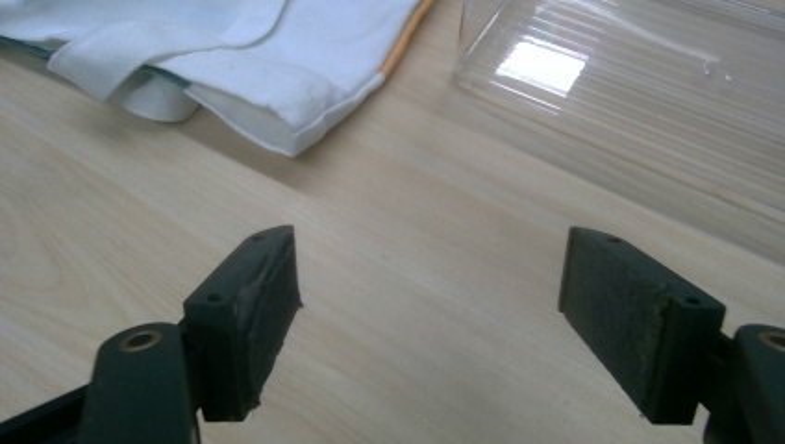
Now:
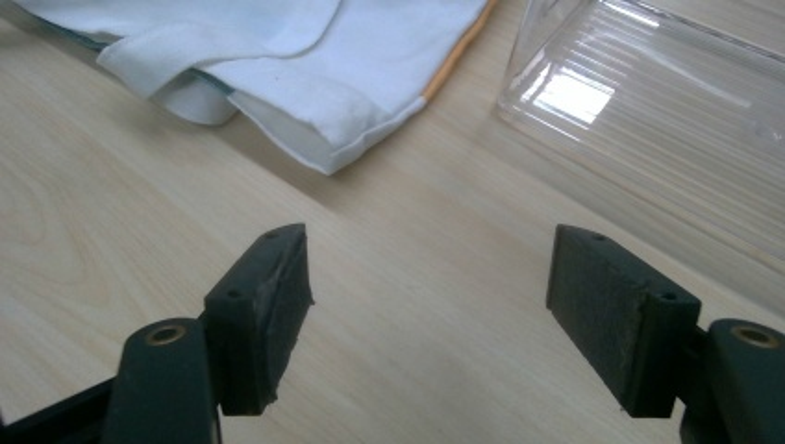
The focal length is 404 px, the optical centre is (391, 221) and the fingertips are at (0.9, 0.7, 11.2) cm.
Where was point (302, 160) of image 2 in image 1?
[265, 144]
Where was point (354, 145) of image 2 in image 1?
[315, 124]
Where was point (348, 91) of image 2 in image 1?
[305, 73]
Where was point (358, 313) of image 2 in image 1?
[334, 287]
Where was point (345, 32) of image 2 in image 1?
[298, 18]
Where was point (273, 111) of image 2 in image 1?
[230, 100]
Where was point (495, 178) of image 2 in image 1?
[458, 145]
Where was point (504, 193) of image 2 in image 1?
[469, 158]
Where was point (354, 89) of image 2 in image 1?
[311, 72]
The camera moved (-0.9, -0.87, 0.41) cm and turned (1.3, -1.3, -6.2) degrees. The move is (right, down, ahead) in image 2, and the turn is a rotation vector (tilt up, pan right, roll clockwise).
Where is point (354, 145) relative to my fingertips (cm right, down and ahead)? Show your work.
Same point in image 1: (315, 124)
Lens distortion: small
Corrected for the turn = (315, 124) rotated by (-1.3, 1.3, 6.2) degrees = (335, 127)
Parallax in x = 335 - 354 = -19 px
Pixels from centre = 335 - 391 = -56 px
Depth = (focal length × move right - pixels from centre × move ahead) / parallax = (404 × (-0.9) - (-56) × 0.41) / (-19) = (-363.6 - (-22.96)) / (-19) = -340.64 / (-19) = 17.9 cm
Right of the camera = (x - centre x) × depth / focal length = (354 - 391) × 17.9 / 404 = -1.6 cm
Down from the camera = (y - centre y) × depth / focal length = (145 - 221) × 17.9 / 404 = -3.4 cm
Offset = (right, down, depth) - fingertips = (-1.6, -3.4, 17.9) - (0.9, 0.7, 11.2) = (-2.5, -4.1, 6.7) cm
Between the fingers? no
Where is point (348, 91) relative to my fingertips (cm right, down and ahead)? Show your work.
Same point in image 1: (305, 73)
Lens distortion: small
Corrected for the turn = (305, 73) rotated by (-1.3, 1.3, 6.2) degrees = (331, 76)
Parallax in x = 331 - 348 = -17 px
Pixels from centre = 331 - 391 = -60 px
Depth = (focal length × move right - pixels from centre × move ahead) / parallax = (404 × (-0.9) - (-60) × 0.41) / (-17) = (-363.6 - (-24.6)) / (-17) = -339 / (-17) = 19.9 cm
Right of the camera = (x - centre x) × depth / focal length = (348 - 391) × 19.9 / 404 = -2.1 cm
Down from the camera = (y - centre y) × depth / focal length = (91 - 221) × 19.9 / 404 = -6.4 cm
Offset = (right, down, depth) - fingertips = (-2.1, -6.4, 19.9) - (0.9, 0.7, 11.2) = (-3.0, -7.1, 8.7) cm
Between the fingers? no
